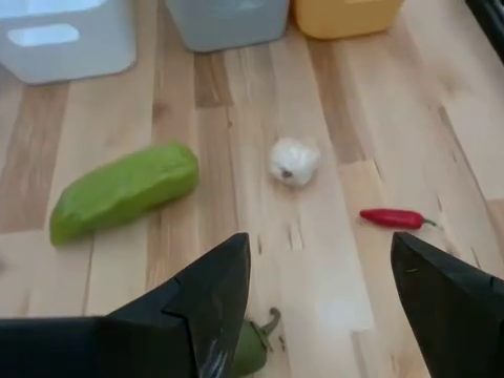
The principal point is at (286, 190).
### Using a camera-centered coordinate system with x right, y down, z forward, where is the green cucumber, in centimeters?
(-13.0, -0.1, 26.1)

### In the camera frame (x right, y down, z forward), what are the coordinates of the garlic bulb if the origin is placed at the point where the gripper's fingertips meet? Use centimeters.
(-0.7, -4.4, 17.5)

